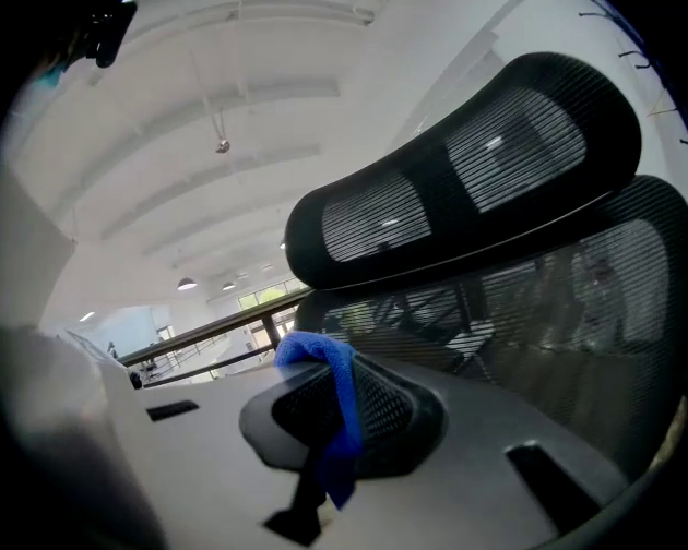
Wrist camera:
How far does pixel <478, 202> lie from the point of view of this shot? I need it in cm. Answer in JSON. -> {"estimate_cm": 10.7}
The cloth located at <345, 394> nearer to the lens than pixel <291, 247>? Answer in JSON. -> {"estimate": true}
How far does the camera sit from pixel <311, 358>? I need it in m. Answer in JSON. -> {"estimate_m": 0.086}
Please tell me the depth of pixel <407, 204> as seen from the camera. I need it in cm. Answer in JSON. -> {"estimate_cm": 15.0}
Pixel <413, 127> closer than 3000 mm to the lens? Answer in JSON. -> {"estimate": true}
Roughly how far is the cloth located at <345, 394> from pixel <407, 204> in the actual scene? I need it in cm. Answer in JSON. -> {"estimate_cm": 16.6}
